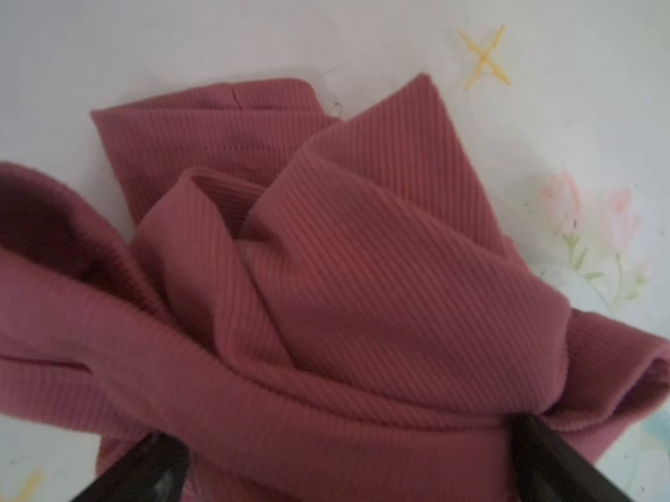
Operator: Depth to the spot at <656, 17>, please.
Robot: about 151 millimeters
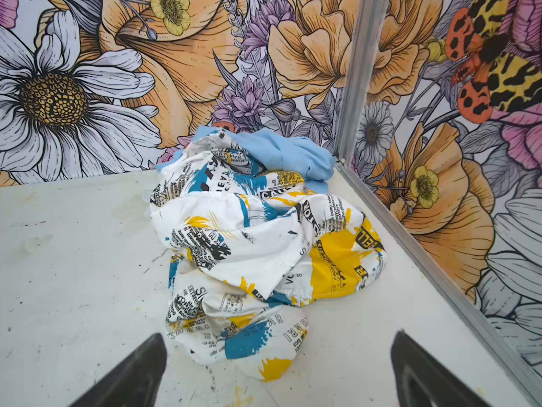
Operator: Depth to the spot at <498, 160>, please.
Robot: about 266 millimeters
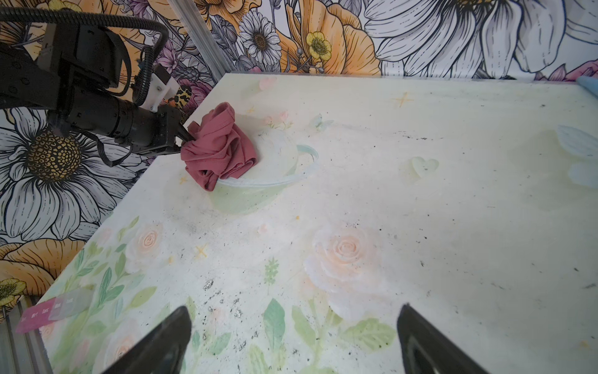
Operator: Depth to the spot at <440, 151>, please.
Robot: about 302 millimeters
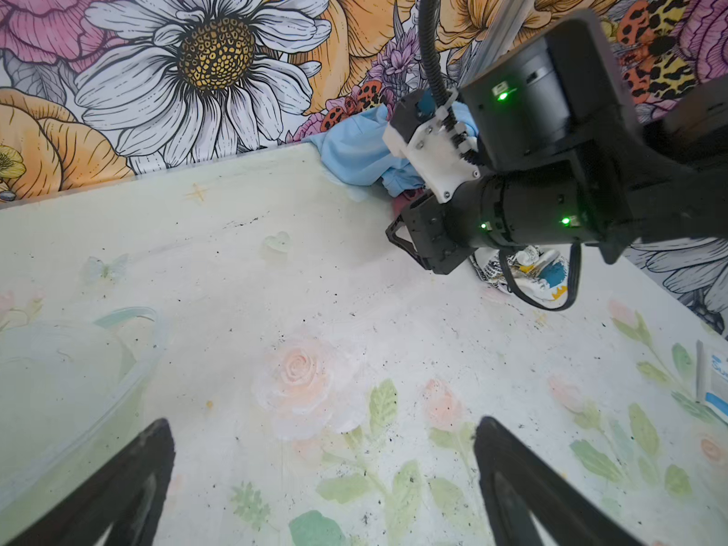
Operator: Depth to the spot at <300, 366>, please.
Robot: about 313 millimeters
